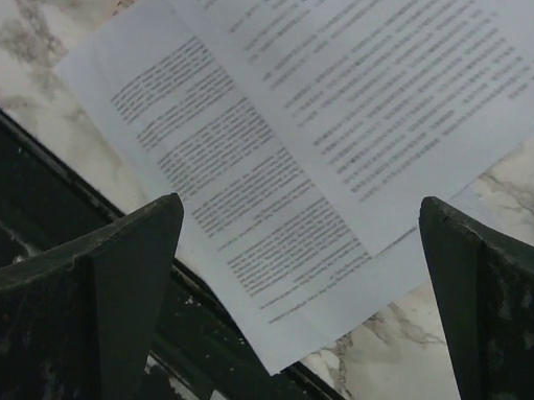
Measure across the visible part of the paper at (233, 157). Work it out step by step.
Actual span ≈ 29.8 cm
Opposite edges: (119, 14), (363, 319)
Apparent span = √((363 − 119)² + (319 − 14)²) = 391 px
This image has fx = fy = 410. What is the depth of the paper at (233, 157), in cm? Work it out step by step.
Depth = focal length × actual span / apparent span = 410 × 29.8 / 391 = 31.2 cm
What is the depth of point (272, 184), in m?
0.313
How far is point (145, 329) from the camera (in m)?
0.118
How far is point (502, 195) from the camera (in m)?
0.291
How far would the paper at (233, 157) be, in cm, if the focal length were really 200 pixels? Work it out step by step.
Depth = focal length × actual span / apparent span = 200 × 29.8 / 391 = 15.2 cm
